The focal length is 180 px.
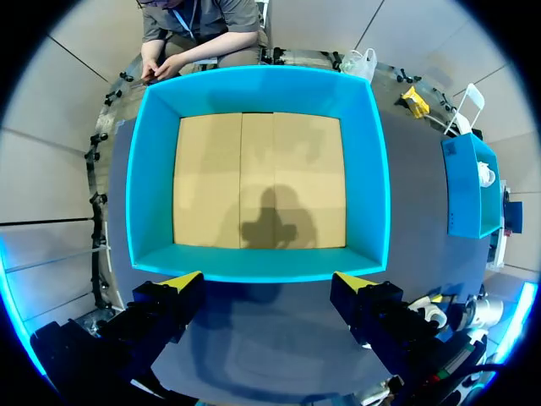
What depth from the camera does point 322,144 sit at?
34.1 centimetres

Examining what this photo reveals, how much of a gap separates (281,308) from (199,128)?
423 mm

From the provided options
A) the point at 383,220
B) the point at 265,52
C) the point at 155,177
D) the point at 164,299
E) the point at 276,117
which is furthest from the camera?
the point at 265,52

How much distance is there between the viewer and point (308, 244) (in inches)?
13.34

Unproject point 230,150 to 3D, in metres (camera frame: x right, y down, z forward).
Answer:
(-0.077, -0.113, 0.338)

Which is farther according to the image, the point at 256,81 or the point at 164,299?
the point at 256,81

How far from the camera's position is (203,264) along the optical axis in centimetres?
23.8

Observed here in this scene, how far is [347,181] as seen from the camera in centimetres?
33.4

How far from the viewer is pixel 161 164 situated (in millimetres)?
287

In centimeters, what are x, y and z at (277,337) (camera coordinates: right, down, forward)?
(2.1, 31.0, 34.2)

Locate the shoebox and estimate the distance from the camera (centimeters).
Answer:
[254, 272], 21.9 centimeters

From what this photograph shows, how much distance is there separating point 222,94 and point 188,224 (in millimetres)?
260

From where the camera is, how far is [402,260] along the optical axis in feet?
1.135

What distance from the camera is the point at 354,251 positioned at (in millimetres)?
297

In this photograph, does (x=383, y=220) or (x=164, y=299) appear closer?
(x=164, y=299)

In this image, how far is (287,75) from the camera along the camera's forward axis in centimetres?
21.8

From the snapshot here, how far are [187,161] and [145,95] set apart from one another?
167 millimetres

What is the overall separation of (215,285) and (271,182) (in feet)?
0.800
